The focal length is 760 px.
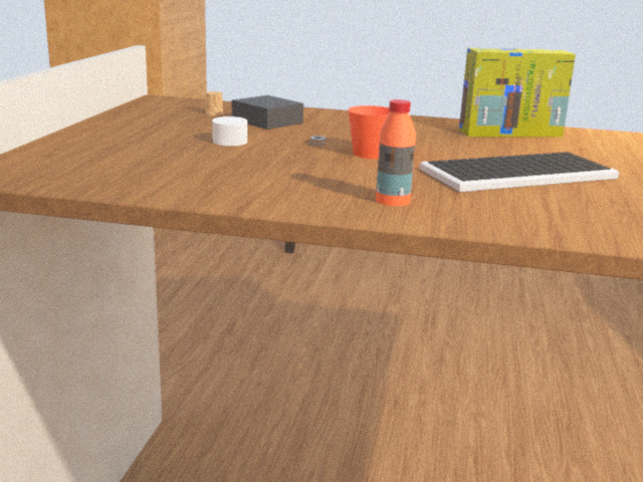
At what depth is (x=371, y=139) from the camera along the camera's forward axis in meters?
1.296

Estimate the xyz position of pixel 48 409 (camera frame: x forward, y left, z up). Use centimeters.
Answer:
(150.0, 54.1, -33.4)

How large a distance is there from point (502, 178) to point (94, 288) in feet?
3.034

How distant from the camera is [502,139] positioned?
1.496m

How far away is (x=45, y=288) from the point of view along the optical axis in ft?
4.726

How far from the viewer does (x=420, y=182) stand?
1.192 meters

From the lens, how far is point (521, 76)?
147.4 centimetres

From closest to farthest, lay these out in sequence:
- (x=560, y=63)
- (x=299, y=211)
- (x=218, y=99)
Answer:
(x=299, y=211)
(x=560, y=63)
(x=218, y=99)

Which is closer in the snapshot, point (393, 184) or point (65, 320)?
point (393, 184)

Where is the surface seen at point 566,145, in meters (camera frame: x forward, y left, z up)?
(1.468, -0.475, 0.186)

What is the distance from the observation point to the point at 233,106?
5.085 feet

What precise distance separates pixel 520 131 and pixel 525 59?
0.140m

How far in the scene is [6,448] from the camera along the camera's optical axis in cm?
136.5

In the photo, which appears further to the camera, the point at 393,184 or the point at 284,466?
the point at 284,466

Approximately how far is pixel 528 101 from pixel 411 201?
0.531 m

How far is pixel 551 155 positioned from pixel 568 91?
248 mm

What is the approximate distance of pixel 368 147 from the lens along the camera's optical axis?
1304 millimetres

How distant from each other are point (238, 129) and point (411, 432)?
1138 millimetres

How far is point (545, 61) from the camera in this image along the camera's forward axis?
1.469 metres

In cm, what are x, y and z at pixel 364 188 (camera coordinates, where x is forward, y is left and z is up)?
(115.0, -6.5, 8.0)

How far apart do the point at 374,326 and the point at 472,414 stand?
591 mm

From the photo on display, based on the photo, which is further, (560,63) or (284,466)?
(284,466)

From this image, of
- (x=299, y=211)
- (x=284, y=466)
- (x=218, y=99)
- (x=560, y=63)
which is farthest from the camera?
(x=284, y=466)
